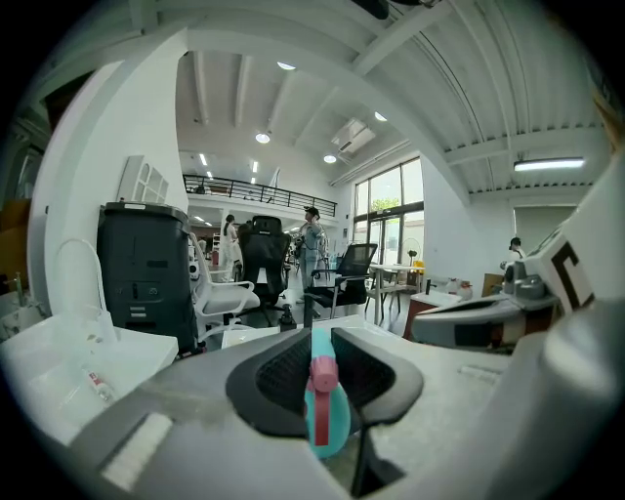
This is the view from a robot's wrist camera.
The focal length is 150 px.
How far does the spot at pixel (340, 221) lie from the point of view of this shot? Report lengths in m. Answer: 6.640
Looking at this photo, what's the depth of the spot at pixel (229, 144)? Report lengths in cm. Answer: 456.8
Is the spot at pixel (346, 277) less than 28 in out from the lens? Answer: No
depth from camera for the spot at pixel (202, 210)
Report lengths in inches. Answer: 190.7
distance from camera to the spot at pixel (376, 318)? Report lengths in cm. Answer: 133.1
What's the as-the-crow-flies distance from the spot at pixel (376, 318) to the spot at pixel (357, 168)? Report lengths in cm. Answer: 552.3
